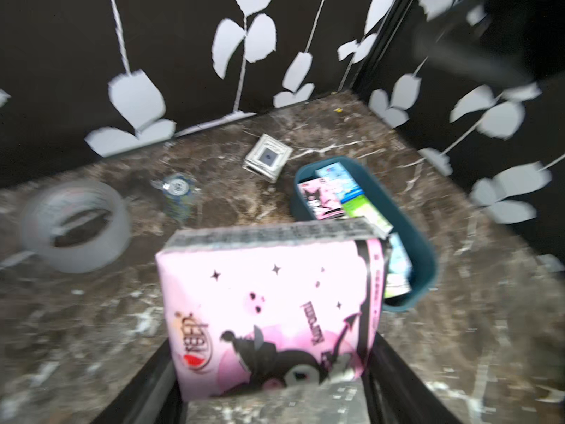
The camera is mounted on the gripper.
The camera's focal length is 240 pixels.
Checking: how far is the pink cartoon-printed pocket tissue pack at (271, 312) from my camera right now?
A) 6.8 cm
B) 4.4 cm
A)

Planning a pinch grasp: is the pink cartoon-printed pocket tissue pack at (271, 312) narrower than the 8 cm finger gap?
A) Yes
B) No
A)

